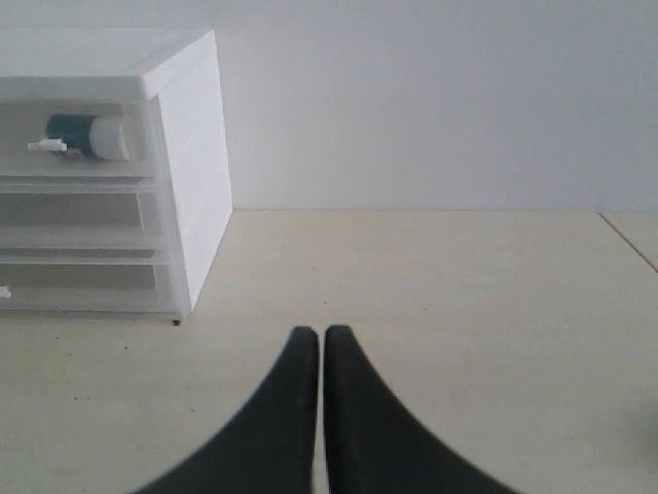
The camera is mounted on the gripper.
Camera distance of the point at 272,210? ~716 mm
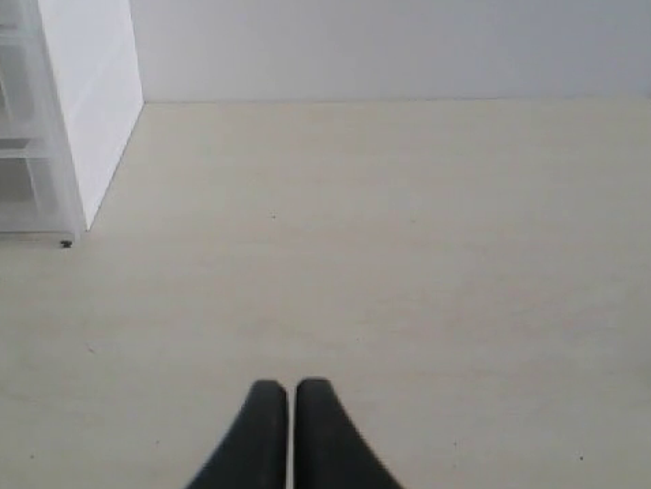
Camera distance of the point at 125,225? ~490 mm
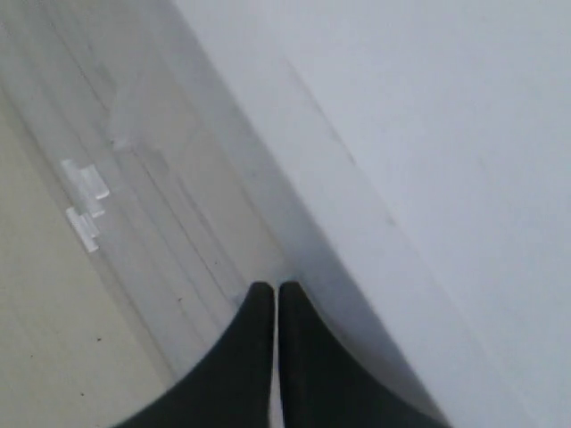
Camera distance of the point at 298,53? ~110 mm
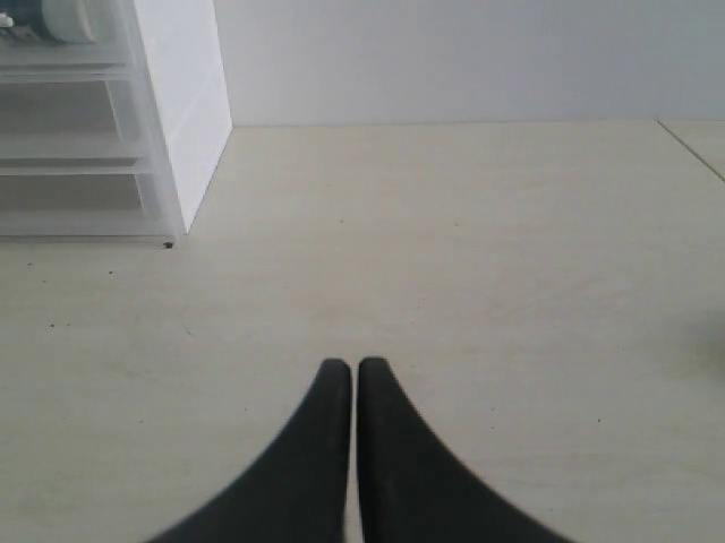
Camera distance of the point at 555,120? ~670 mm
